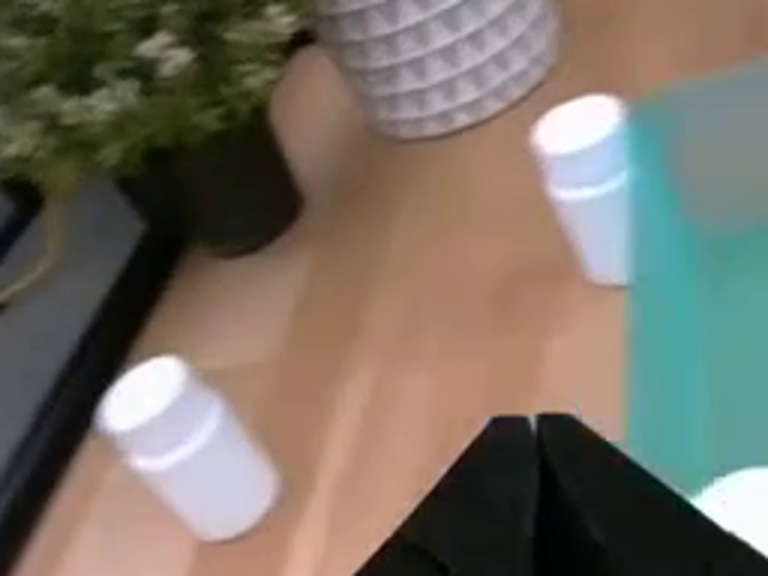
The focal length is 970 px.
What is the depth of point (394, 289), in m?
0.471
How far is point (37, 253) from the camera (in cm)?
304.1
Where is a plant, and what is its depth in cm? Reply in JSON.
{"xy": [115, 10], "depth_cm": 42.3}
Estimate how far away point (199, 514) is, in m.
0.383
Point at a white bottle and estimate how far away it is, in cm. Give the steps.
Pixel: (193, 454)
Endpoints: (120, 378), (260, 518)
Apparent size = sqrt((260 - 120)^2 + (518 - 378)^2) = 198 px
True size ≈ 7.8 cm
Depth = focal length * true size / apparent size = 970 * 7.8 / 198 = 38.2 cm
